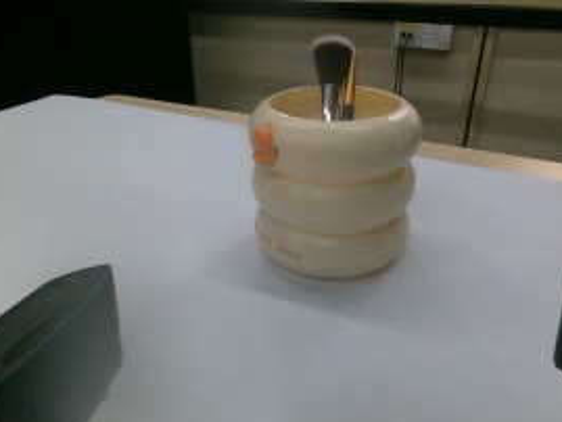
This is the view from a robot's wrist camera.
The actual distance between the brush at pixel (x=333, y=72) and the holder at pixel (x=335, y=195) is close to 3.6 in.
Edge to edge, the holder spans 3.7 in.
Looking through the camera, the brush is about 11.2 in away.
